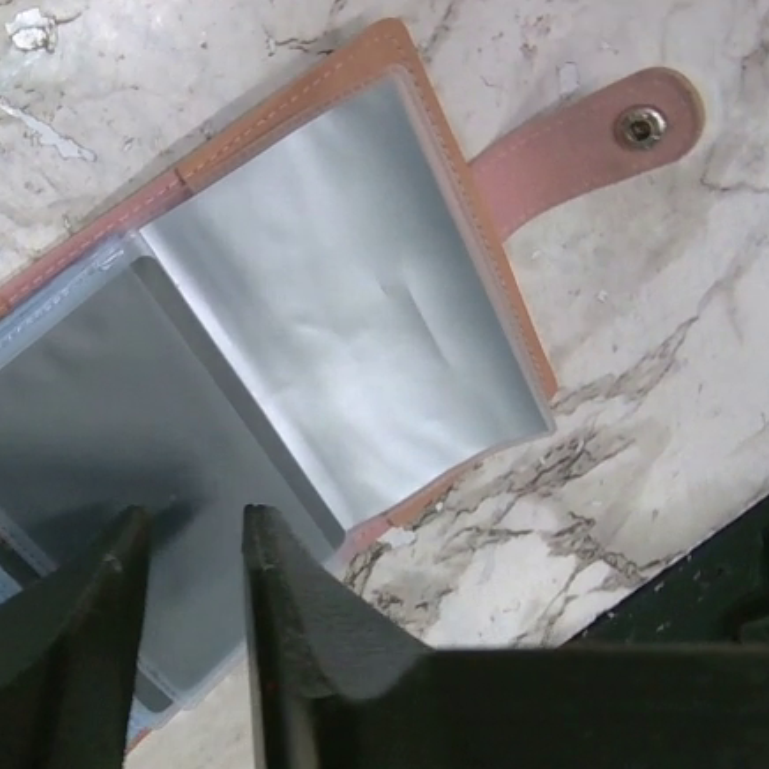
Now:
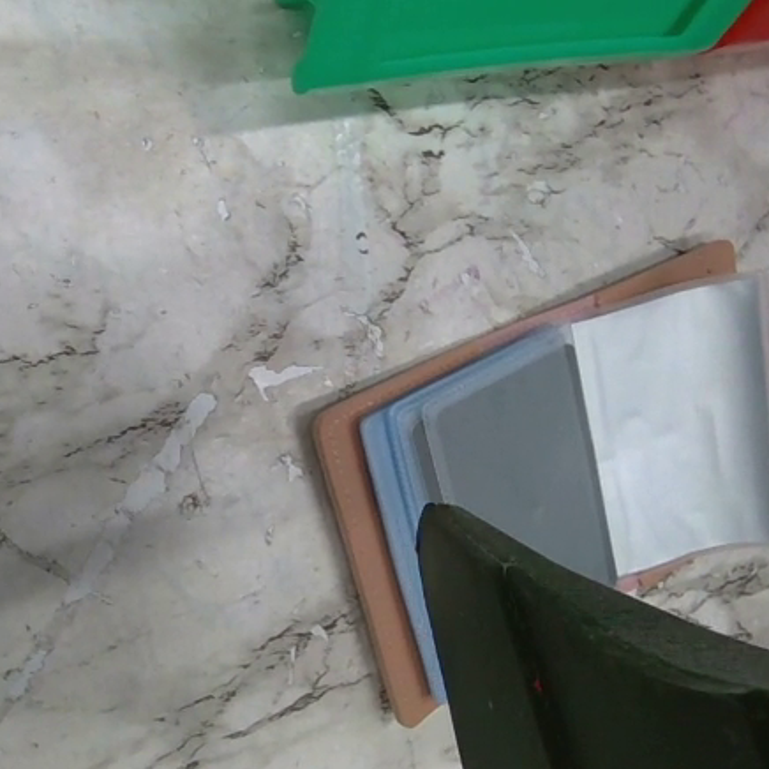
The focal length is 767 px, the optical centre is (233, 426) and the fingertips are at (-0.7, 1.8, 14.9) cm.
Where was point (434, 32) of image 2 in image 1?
out of view
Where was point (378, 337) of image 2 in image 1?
out of view
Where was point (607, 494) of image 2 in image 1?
[288, 437]
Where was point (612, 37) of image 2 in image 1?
out of view
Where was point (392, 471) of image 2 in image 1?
out of view
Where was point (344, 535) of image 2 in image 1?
out of view
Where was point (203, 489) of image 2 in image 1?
out of view
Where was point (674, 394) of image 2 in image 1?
[345, 278]
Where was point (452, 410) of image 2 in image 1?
out of view
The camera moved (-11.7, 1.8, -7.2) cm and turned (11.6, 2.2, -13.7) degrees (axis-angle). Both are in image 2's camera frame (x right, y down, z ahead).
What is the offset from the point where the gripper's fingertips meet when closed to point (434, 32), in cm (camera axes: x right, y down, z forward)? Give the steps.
Same point in image 1: out of view, so can't triangulate
Depth by eye: about 16.1 cm
Right of the camera = (x - centre x) * depth / focal length = (434 - 233) * 16.1 / 767 = 4.2 cm
Down from the camera = (y - centre y) * depth / focal length = (32 - 426) * 16.1 / 767 = -8.3 cm
From the fingertips = (right, down, depth) - fingertips = (4.2, -8.3, 16.1) - (-0.7, 1.8, 14.9) = (4.9, -10.1, 1.2) cm
If I closed now, would that point be between the fingertips? no
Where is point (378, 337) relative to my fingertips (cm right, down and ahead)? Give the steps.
Same point in image 1: out of view, so can't triangulate
Depth by eye: about 21.2 cm
Right of the camera = (x - centre x) * depth / focal length = (378 - 233) * 21.2 / 767 = 4.0 cm
Down from the camera = (y - centre y) * depth / focal length = (337 - 426) * 21.2 / 767 = -2.5 cm
From the fingertips = (right, down, depth) - fingertips = (4.0, -2.5, 21.2) - (-0.7, 1.8, 14.9) = (4.7, -4.3, 6.3) cm
If I closed now, would that point be between the fingertips? no
